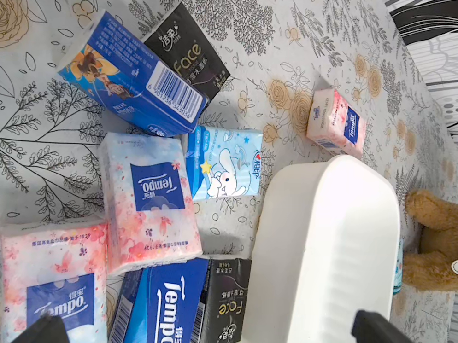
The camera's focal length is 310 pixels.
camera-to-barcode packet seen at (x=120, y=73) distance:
0.16 metres
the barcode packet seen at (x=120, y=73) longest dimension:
0.07 metres
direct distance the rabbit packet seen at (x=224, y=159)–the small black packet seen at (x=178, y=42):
0.08 metres
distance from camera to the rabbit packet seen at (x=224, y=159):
0.23 metres
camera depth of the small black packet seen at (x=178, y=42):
0.21 metres
